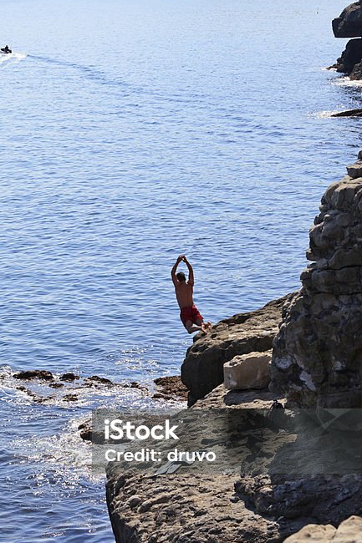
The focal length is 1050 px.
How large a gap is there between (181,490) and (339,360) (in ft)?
12.2

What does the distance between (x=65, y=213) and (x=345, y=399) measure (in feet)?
126

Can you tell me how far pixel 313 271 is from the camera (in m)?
19.1

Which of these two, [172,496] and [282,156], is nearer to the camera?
[172,496]

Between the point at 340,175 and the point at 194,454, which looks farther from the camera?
the point at 340,175

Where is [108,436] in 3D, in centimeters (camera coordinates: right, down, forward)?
(-185, 420, 2650)

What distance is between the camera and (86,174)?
68035 millimetres

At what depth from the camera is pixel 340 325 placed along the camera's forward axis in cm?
1890

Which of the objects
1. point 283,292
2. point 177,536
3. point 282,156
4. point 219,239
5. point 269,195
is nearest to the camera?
point 177,536

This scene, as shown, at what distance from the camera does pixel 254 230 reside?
165 ft

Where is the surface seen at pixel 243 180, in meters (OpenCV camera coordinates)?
(3.75, -5.48, 62.98)

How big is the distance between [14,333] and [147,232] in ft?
51.7

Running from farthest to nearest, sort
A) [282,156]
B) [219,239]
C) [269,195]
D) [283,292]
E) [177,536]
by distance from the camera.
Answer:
[282,156] > [269,195] > [219,239] > [283,292] > [177,536]

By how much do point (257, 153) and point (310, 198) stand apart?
1578 centimetres

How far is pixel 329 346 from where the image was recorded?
1909 cm

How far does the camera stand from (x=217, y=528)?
57.2 ft

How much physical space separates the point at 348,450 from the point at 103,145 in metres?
61.9

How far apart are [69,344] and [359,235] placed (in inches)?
695

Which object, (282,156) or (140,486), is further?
(282,156)

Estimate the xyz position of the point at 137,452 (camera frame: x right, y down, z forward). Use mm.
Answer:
(-896, 3735, 21504)

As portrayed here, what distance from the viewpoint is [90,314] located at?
38050mm

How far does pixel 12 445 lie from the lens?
89.1 ft

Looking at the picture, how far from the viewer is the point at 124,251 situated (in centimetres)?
4705
